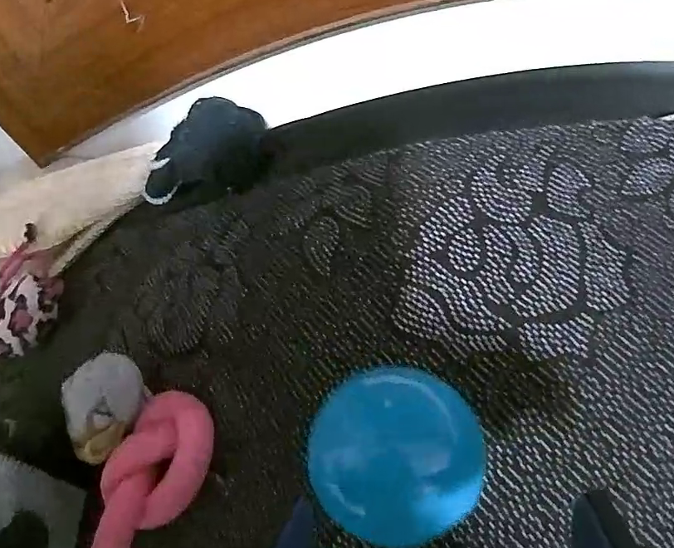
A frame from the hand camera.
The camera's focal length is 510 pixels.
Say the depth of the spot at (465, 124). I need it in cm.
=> Its depth is about 24.5 cm.
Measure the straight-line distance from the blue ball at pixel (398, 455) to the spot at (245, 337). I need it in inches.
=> roughly 4.5 in
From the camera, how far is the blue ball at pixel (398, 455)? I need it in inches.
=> Somewhere near 4.9 in.
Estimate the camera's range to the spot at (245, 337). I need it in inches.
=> It's roughly 8.8 in from the lens.
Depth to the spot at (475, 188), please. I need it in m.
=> The depth is 0.217 m.
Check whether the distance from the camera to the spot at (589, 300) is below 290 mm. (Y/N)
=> Y
